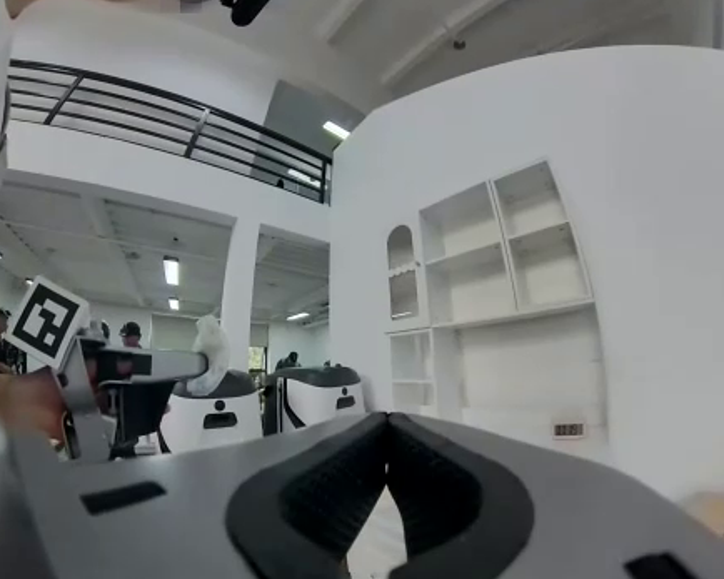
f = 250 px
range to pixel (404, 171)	184.9 cm
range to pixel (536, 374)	95.6 cm
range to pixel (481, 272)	122.6 cm
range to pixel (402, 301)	127.6 cm
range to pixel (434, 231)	135.9 cm
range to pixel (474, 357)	121.2 cm
